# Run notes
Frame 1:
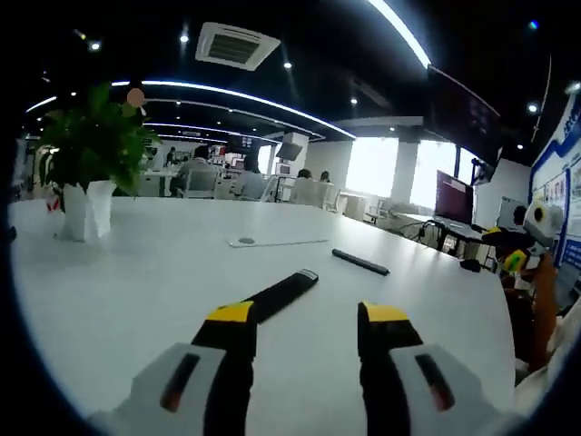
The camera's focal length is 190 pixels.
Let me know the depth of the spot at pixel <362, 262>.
About 1.4 ft.
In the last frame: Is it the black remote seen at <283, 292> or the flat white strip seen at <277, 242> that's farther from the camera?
The flat white strip is the farther one.
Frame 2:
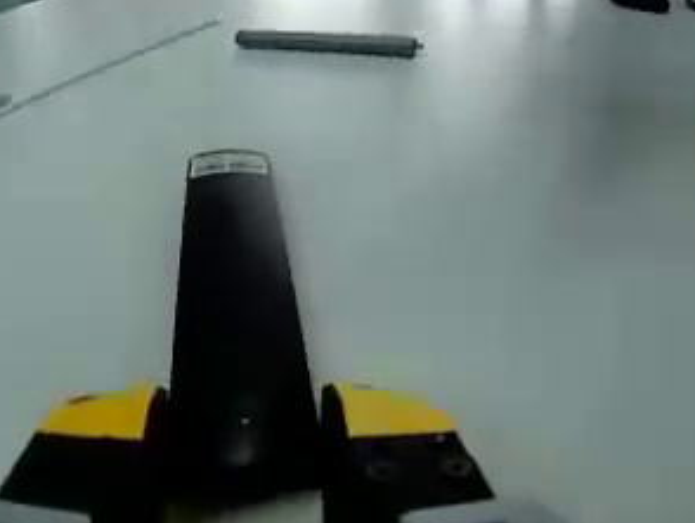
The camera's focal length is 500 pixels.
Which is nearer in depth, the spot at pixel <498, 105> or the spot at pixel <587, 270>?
The spot at pixel <587, 270> sits closer.
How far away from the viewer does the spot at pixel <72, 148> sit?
Close to 0.8 ft.
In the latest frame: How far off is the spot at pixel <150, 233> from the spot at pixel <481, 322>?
Roughly 0.4 ft.
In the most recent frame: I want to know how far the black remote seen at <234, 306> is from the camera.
It's about 0.5 ft away.
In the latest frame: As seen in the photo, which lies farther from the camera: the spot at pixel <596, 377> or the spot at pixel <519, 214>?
The farther one is the spot at pixel <519, 214>.
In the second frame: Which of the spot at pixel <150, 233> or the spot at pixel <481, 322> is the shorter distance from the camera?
Closer: the spot at pixel <481, 322>
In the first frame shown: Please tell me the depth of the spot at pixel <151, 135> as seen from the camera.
I'd estimate 1.1 ft.
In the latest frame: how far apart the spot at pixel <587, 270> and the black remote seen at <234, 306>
I'd say 0.4 ft.
